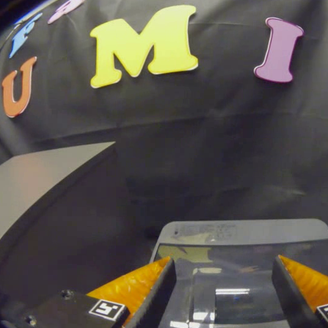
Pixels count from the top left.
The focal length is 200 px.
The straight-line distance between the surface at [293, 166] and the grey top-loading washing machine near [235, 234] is 48.5 cm.
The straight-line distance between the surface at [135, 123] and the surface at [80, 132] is 24.2 cm.
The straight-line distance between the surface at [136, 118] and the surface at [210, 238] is 50.1 cm.
